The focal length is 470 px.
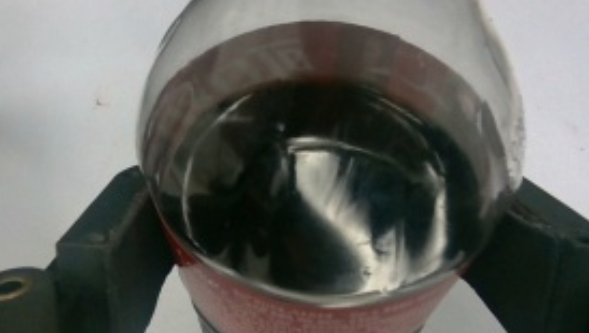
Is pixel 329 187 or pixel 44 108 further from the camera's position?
pixel 44 108

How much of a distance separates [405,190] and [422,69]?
17 mm

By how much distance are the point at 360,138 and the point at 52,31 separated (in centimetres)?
33.6

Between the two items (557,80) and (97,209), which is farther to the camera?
(557,80)

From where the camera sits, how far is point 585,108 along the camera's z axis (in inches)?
10.44

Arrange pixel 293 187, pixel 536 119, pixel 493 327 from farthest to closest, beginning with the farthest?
pixel 536 119
pixel 493 327
pixel 293 187

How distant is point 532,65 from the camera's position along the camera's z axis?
28.8 cm

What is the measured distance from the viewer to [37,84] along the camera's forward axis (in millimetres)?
296

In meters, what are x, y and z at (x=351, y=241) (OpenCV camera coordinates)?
(0.008, 0.011, 0.067)

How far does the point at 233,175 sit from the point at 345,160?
1.6cm

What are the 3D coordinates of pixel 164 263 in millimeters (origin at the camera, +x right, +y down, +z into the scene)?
(-26, 19, 91)

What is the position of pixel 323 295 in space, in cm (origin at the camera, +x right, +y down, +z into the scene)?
(0.4, 1.8, 6.7)

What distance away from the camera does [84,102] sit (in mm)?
284

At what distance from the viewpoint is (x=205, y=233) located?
7.0cm

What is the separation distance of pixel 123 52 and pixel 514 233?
291 mm

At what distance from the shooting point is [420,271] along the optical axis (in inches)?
2.74

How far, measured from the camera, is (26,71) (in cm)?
30.4

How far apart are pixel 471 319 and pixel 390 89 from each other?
0.520ft

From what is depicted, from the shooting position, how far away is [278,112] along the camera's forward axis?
0.07 m

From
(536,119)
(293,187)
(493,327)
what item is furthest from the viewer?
(536,119)

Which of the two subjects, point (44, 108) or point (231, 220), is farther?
point (44, 108)

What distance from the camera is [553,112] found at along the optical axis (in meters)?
0.26

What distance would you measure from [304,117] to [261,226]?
17 mm
